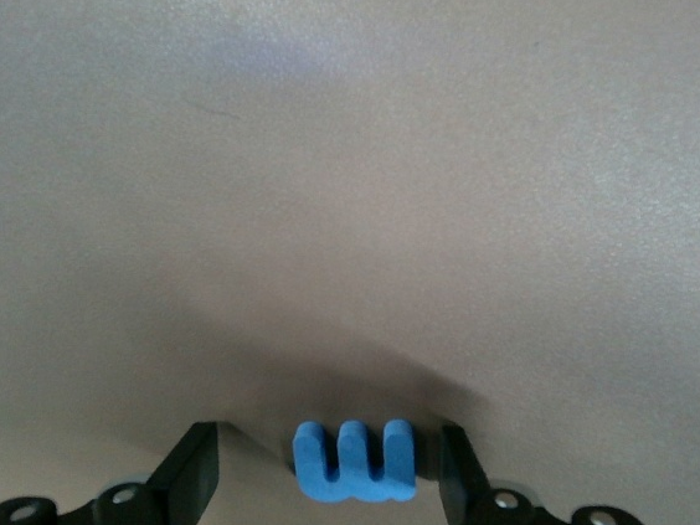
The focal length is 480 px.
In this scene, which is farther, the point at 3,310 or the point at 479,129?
the point at 3,310

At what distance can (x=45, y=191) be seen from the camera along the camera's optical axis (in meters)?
0.138

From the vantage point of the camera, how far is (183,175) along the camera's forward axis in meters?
0.133

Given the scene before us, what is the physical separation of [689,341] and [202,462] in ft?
0.471

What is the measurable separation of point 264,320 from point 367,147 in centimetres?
5.8

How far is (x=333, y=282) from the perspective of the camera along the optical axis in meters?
0.137

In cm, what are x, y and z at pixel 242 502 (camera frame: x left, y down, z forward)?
(3.5, 7.9, 15.6)

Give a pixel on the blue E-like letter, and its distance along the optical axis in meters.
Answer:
(355, 463), 0.143 meters

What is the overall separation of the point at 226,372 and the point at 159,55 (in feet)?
0.296

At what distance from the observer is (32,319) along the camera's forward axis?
5.79 inches

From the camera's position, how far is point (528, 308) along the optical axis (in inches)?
5.26

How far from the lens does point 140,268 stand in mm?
140

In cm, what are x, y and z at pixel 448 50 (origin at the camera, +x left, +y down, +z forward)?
(-2.5, -5.3, 12.1)

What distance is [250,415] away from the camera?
148mm

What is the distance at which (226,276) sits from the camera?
13.9cm

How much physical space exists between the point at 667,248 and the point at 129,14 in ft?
0.505

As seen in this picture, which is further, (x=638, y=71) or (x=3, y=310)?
(x=3, y=310)
